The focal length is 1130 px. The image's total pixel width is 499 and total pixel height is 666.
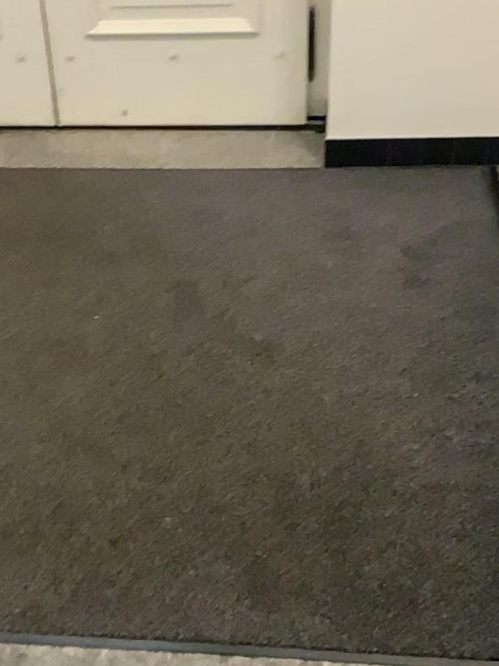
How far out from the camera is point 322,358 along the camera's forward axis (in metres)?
2.75

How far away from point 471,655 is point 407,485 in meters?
0.46

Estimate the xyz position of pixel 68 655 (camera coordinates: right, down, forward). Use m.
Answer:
(-0.33, 0.58, 1.98)

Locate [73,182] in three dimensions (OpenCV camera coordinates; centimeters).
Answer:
(-56, -48, 361)

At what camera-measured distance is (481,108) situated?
3.50 metres

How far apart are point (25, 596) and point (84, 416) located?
0.57 meters

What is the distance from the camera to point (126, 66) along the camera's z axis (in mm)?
3791

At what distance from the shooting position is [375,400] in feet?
8.53

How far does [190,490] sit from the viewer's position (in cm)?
235

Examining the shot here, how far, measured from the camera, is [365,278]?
120 inches

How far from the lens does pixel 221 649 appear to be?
1.99m

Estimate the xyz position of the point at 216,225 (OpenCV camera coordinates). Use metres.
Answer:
(-0.10, -0.31, 3.33)

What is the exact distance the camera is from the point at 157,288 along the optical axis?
304 centimetres

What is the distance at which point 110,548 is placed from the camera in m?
2.21
